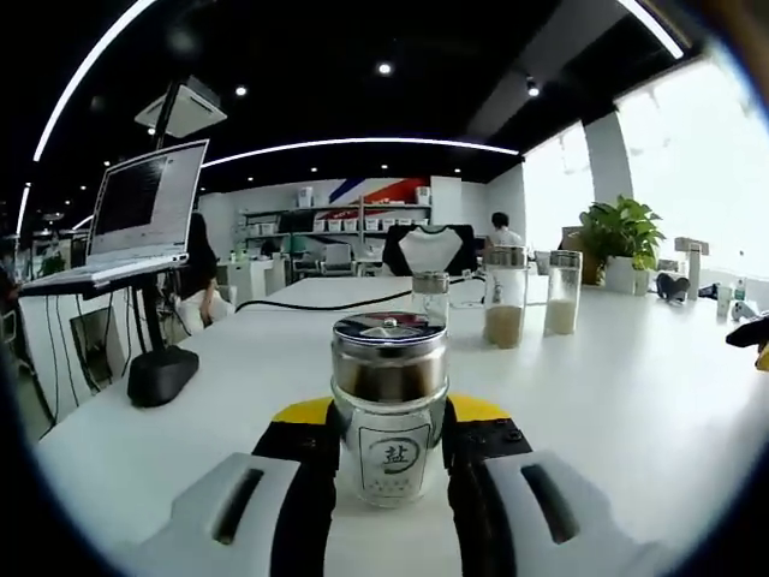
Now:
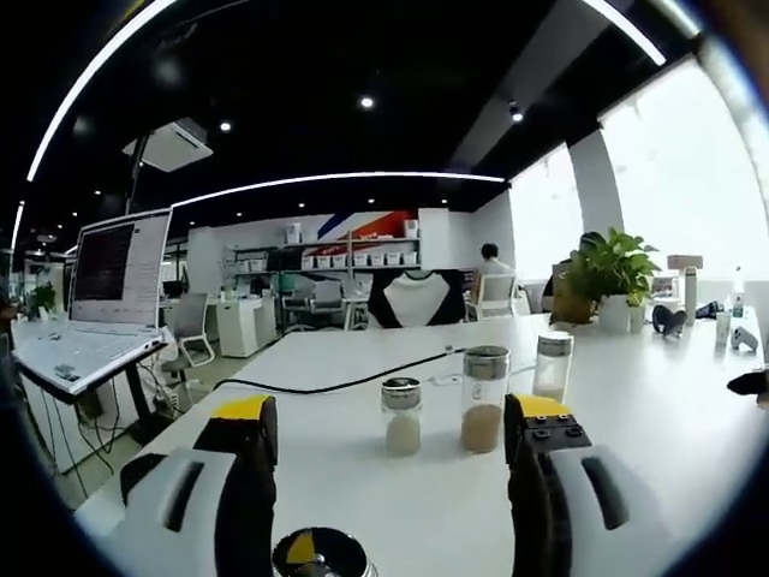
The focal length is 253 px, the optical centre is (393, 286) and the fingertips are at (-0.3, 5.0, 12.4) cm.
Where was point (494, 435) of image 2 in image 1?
[515, 335]
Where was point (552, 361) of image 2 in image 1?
[565, 269]
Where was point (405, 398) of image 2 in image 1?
[434, 282]
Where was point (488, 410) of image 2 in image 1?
[508, 310]
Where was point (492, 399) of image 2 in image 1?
[511, 301]
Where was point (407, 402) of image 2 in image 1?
[437, 287]
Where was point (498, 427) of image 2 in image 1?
[518, 329]
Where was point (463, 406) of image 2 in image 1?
[485, 308]
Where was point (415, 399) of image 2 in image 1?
[444, 287]
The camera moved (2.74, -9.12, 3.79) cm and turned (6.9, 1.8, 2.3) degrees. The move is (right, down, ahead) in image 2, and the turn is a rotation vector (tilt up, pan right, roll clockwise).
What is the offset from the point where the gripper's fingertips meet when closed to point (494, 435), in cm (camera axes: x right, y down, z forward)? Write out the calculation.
Same point in image 1: (515, 335)
Lens distortion: too large to triangulate
Depth by eye ~ 24.0 cm
Right of the camera ~ 11.8 cm
Down from the camera ~ 17.3 cm
From the fingertips = (right, down, depth) - fingertips = (11.8, 17.3, 24.0) - (-0.3, 5.0, 12.4) = (12.1, 12.3, 11.6) cm
Would closing now pinch that exact spot? no
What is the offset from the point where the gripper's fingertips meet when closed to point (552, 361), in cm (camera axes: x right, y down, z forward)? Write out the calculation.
Same point in image 1: (565, 269)
Lens distortion: too large to triangulate
Depth by eye ~ 27.2 cm
Right of the camera ~ 20.7 cm
Down from the camera ~ 9.7 cm
From the fingertips = (right, down, depth) - fingertips = (20.7, 9.7, 27.2) - (-0.3, 5.0, 12.4) = (21.0, 4.7, 14.8) cm
Would closing now pinch that exact spot? no
